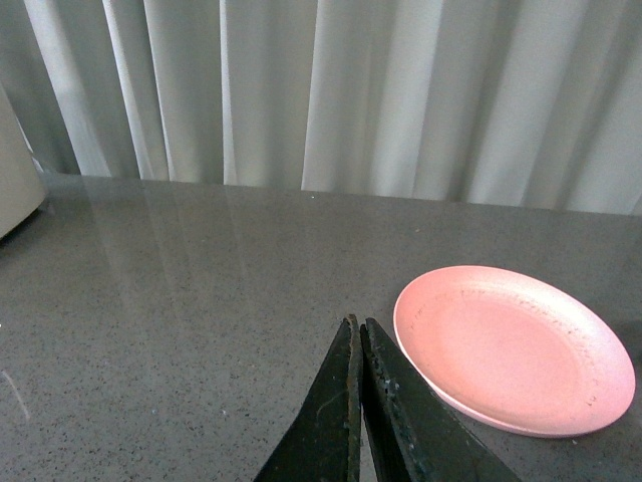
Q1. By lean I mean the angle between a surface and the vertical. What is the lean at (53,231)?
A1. 90 deg.

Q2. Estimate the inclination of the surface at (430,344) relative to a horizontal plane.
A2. 4 deg.

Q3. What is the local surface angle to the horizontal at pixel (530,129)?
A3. 86 deg.

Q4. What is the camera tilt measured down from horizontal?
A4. 30 deg.

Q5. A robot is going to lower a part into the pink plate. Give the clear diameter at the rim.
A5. 8.2 inches.

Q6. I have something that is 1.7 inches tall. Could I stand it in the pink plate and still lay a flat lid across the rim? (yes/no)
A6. No.

